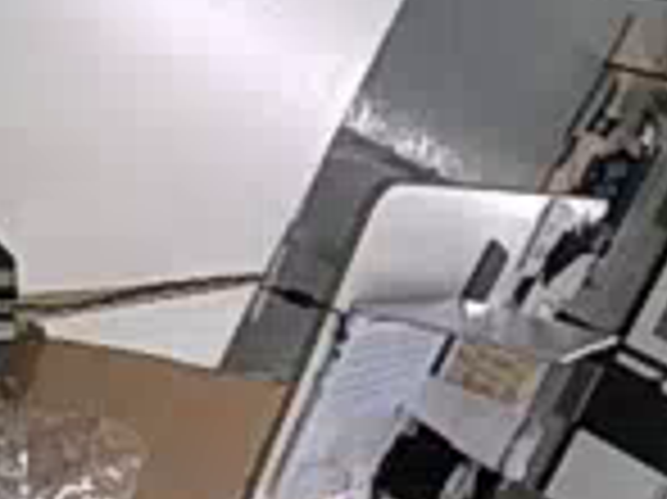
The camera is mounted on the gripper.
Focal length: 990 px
Operator: Checking: how far is the point at [460, 111] from my camera right now?
Robot: Roughly 3207 mm.
Operator: Depth estimate for the point at [546, 106], please.
Robot: Roughly 3898 mm.
Operator: The point at [220, 24] — depth?
Robot: Roughly 437 mm.
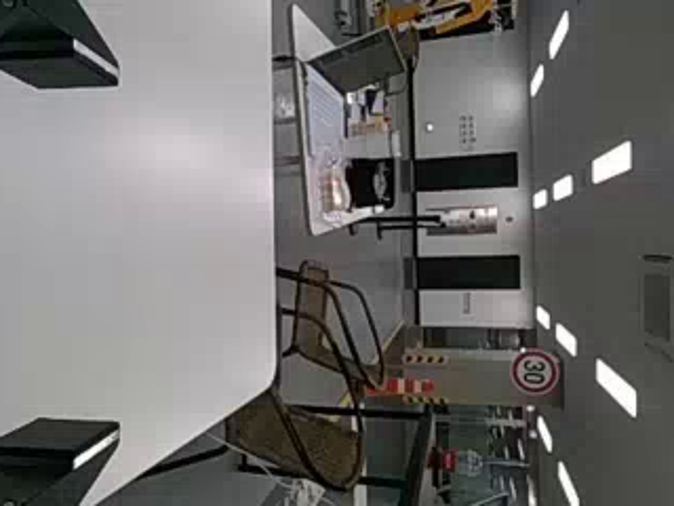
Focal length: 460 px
Operator: Checking: how far is the point at [129, 180] from my camera right now?
Robot: Roughly 390 mm.
Operator: Depth estimate for the point at [163, 370], please.
Robot: Roughly 433 mm.
Operator: The point at [217, 342] — depth?
Robot: Roughly 530 mm.
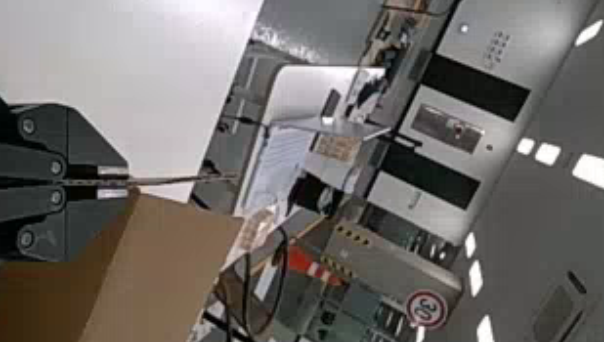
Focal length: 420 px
Operator: Checking: how far is the point at [235, 108] from my camera right now?
Robot: Roughly 2275 mm.
Operator: Depth estimate for the point at [309, 43], please.
Robot: Roughly 3045 mm.
Operator: The point at [325, 255] — depth?
Robot: Roughly 8085 mm.
